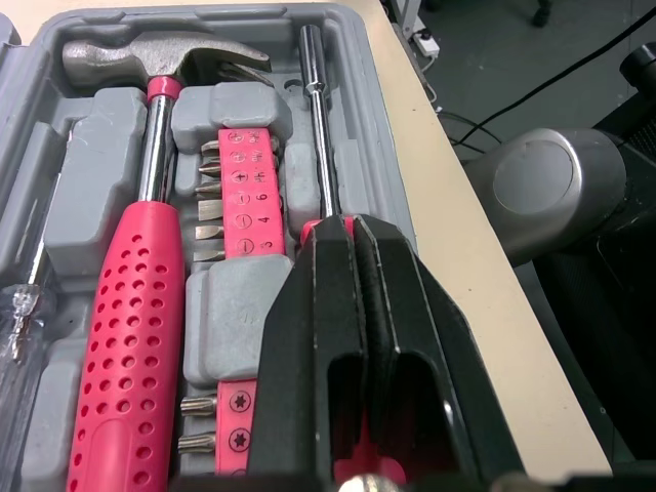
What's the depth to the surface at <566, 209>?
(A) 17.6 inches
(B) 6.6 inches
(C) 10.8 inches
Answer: (C) 10.8 inches
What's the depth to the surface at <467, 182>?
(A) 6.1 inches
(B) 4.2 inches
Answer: (A) 6.1 inches
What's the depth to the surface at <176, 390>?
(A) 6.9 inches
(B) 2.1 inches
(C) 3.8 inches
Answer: (C) 3.8 inches
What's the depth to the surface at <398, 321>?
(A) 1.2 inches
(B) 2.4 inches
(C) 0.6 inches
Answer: (B) 2.4 inches
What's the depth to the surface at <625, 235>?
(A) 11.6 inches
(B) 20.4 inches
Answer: (A) 11.6 inches
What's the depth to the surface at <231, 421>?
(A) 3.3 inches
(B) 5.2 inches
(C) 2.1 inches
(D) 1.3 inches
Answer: (A) 3.3 inches
